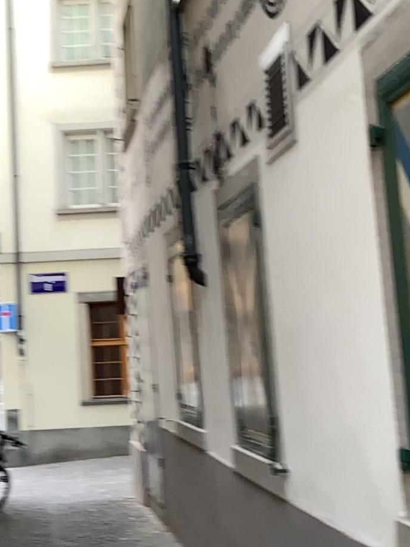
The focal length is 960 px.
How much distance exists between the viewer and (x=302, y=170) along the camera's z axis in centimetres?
423

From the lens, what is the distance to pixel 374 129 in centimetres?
328

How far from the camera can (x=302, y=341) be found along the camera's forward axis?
4415 mm

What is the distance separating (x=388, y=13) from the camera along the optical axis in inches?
125

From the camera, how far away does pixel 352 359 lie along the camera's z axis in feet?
12.4

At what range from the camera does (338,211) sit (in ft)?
12.7

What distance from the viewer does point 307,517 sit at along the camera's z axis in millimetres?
4512

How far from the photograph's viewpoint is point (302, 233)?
14.1 ft

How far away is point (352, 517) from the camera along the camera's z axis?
3.87m
